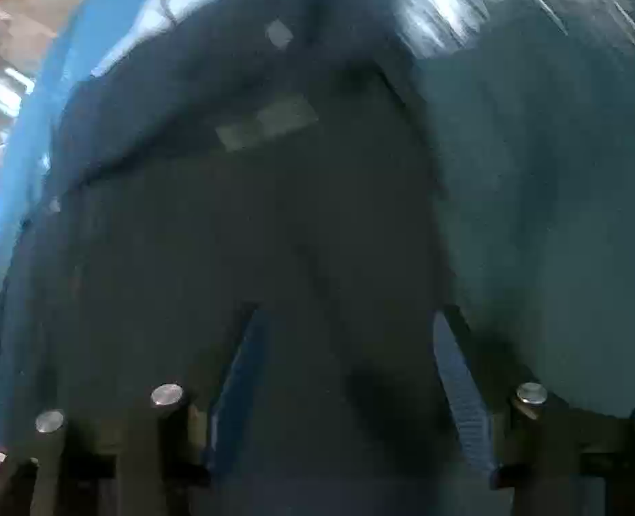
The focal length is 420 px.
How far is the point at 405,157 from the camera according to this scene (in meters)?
0.184

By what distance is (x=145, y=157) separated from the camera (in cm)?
30.6

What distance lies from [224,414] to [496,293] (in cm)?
11.8

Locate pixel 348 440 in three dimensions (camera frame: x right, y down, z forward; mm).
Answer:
(12, 77, 165)

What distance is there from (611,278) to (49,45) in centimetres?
193.8

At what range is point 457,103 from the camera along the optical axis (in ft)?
0.606

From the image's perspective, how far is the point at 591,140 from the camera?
142mm

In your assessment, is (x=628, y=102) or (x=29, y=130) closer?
(x=628, y=102)

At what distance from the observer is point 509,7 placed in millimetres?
178

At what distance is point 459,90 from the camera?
186 millimetres

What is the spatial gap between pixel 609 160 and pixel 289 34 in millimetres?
209

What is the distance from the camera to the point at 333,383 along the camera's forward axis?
176 millimetres

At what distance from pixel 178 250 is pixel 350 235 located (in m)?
0.119

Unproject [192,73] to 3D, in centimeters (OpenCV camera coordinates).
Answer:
(-10.0, -14.0, 29.5)

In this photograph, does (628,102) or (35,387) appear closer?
(628,102)

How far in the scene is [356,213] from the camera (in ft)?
0.635

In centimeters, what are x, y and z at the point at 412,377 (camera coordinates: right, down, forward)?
(3.7, 4.8, 15.8)

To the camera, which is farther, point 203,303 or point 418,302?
point 203,303

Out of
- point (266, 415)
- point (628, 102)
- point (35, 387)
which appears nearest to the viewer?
point (628, 102)

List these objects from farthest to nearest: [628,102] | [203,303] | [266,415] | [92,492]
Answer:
[203,303] → [266,415] → [628,102] → [92,492]

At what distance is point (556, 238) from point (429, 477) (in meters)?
0.106

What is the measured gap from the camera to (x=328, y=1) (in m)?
0.245

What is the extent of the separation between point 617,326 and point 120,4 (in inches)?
34.73
